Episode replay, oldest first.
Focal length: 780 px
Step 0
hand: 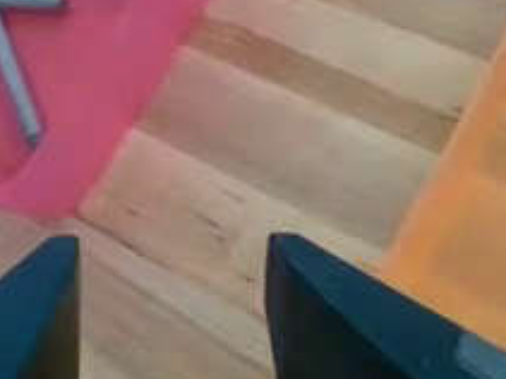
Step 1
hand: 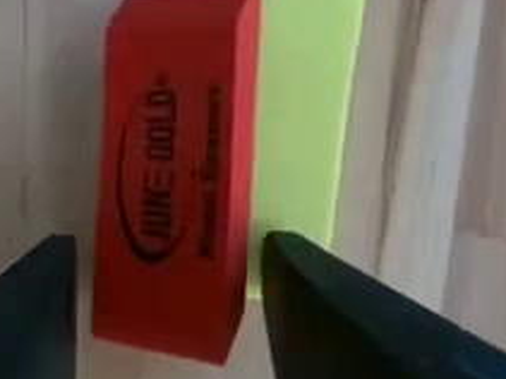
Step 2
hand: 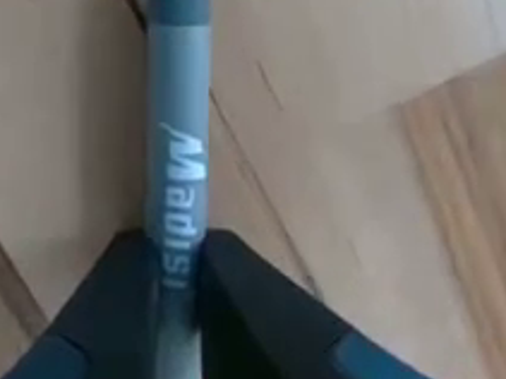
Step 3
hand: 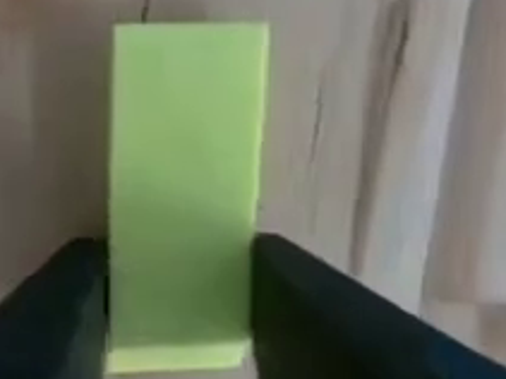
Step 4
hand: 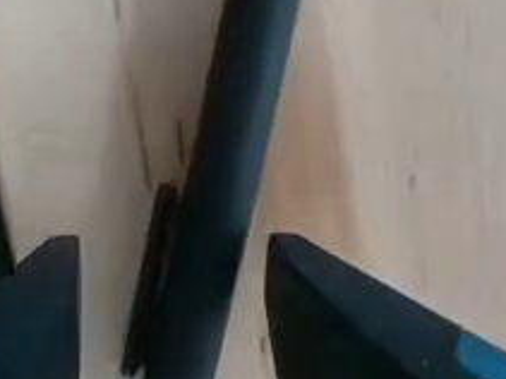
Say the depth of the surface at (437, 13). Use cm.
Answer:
11.0
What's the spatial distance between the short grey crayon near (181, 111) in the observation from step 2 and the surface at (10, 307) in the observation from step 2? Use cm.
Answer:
3.8
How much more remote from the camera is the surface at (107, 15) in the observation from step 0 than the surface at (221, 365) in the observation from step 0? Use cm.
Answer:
5.4
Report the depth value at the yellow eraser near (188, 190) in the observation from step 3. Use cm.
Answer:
9.1
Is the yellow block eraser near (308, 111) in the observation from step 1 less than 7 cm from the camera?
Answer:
no
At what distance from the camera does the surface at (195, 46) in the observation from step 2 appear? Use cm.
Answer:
9.2
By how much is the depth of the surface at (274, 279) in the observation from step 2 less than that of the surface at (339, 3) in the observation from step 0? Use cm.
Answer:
24.8
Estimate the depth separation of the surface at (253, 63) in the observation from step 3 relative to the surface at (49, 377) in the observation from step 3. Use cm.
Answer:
2.5
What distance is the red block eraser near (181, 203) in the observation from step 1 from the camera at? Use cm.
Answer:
9.7
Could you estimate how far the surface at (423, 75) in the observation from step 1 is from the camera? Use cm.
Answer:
11.5
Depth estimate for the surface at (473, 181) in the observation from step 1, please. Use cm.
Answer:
11.8
